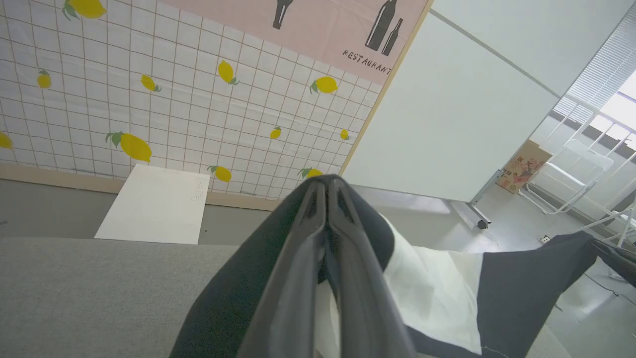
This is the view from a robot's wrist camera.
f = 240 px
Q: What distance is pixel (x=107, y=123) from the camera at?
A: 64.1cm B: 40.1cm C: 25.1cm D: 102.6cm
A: A
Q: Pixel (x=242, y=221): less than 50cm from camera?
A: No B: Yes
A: A
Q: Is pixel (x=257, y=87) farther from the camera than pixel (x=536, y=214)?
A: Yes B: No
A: B
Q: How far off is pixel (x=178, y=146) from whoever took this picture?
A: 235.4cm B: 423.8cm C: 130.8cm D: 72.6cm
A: D
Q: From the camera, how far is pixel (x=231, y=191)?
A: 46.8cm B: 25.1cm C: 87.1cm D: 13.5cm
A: C
